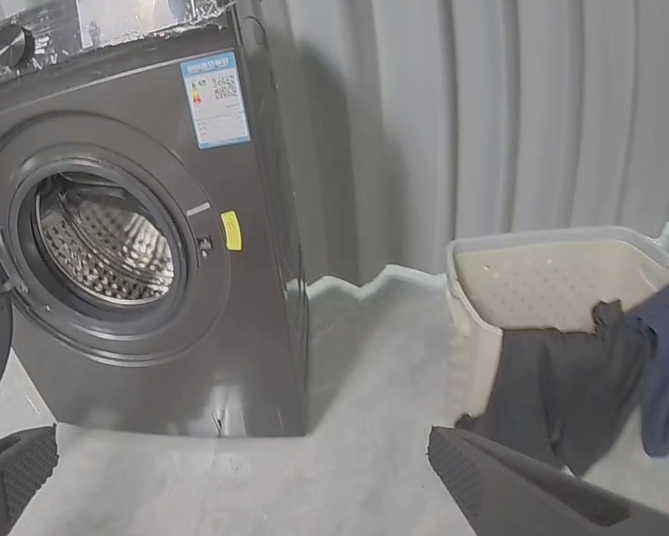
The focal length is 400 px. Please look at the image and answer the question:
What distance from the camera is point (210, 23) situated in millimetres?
389

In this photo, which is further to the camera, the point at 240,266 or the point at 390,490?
the point at 390,490

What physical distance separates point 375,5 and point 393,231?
2.114 feet

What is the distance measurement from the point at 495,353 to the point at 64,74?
2.201 feet

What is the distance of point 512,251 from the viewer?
72.6 cm

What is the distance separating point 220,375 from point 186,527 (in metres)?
0.290

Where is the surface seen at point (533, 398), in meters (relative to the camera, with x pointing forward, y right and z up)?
(0.497, 0.257, -0.165)

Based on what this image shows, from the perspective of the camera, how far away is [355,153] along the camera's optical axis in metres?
1.031

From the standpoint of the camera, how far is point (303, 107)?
1.015 m

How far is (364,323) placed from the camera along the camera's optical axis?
1.105 meters

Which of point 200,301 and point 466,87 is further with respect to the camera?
point 466,87

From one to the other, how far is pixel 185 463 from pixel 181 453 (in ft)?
0.097

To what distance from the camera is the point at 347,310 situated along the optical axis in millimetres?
1165

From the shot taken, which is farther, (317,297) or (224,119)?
(317,297)

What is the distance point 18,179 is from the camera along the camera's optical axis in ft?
1.568

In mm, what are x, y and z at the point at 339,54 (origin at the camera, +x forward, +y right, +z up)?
(902, 30, 511)

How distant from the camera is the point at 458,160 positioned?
1138 mm
